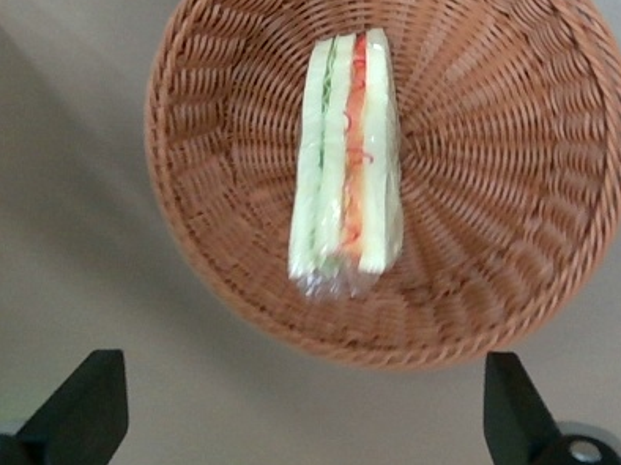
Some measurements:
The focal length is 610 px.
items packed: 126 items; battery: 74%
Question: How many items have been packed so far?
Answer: So far, 126 items have been packed.

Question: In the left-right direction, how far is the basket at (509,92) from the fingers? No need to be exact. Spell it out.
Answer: Right: eleven centimetres.

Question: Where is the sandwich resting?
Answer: In the basket

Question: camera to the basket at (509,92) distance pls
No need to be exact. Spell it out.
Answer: Thirty-eight centimetres.

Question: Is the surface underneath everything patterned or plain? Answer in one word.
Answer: Plain

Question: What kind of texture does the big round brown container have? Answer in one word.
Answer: Woven

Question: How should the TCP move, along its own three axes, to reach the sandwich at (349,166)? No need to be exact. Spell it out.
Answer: Right: one centimetre, then up: two centimetres, then forward: seventeen centimetres.

